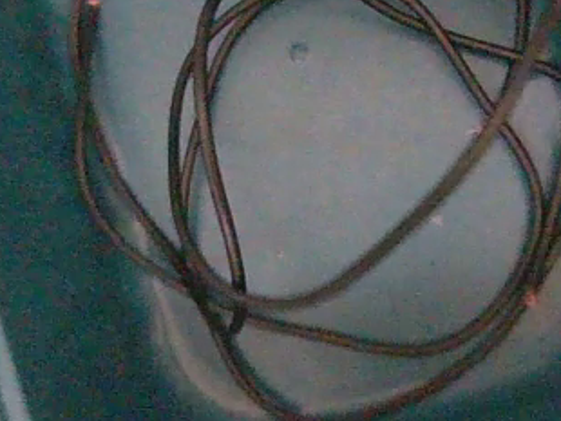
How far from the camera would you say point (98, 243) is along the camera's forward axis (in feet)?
0.70

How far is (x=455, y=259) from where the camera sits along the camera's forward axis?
0.665 feet

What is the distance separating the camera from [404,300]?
8.11 inches

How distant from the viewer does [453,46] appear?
0.20 m

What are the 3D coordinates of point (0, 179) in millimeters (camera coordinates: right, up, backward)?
(-70, 8, -180)

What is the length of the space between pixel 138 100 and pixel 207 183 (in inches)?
1.35

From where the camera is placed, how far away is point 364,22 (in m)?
0.21

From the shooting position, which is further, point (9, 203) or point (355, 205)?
point (355, 205)

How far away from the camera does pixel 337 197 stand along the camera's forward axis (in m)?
0.21

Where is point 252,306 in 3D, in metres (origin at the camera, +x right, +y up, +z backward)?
(-0.008, -0.029, -0.212)

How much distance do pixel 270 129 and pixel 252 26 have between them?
3.1cm

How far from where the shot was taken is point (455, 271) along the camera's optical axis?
0.665ft

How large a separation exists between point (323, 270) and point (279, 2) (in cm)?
8.0

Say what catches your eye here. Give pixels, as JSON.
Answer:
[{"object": "black cable", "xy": [339, 172]}]

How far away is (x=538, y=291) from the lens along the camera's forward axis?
19.6cm

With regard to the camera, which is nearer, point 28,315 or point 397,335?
point 28,315

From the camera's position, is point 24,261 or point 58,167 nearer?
point 24,261

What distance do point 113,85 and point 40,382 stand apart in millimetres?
98
